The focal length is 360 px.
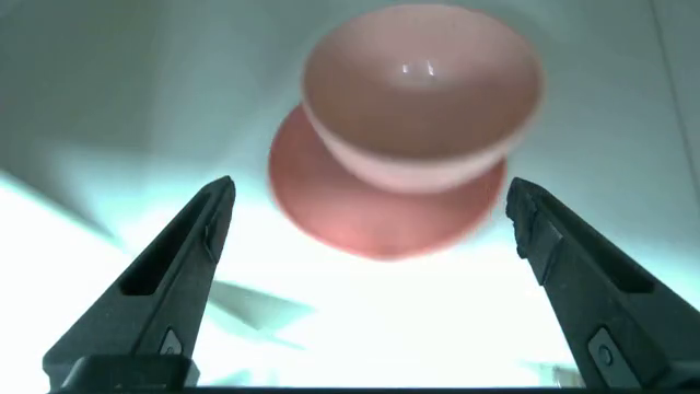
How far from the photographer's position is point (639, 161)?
0.238 metres

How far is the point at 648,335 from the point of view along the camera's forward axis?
0.211 ft

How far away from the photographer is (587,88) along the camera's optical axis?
274 mm

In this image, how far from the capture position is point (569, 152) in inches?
9.74

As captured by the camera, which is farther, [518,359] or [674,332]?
[518,359]

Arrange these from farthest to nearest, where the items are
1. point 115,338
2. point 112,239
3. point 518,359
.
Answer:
point 112,239, point 518,359, point 115,338

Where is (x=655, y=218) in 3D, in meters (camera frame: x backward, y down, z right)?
(-0.218, 0.011, 0.186)

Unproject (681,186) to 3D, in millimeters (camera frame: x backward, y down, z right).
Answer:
(-225, -8, 209)

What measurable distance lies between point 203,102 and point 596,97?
317mm

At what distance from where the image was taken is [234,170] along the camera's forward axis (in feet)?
0.903

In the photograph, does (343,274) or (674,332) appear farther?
(343,274)

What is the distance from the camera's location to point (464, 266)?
219 mm

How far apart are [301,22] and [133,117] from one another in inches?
7.01

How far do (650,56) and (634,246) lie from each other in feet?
0.565

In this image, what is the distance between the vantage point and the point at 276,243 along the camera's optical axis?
0.243 m

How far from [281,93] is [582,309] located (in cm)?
27.6

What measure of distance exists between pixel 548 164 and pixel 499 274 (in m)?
0.089

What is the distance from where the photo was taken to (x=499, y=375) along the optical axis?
196 mm

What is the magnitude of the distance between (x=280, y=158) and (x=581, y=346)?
0.213 m

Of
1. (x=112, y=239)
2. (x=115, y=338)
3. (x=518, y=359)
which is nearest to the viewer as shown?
(x=115, y=338)

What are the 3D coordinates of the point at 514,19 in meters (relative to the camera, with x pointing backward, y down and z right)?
(-0.327, -0.165, 0.151)

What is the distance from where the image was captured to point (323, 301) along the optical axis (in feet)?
0.735
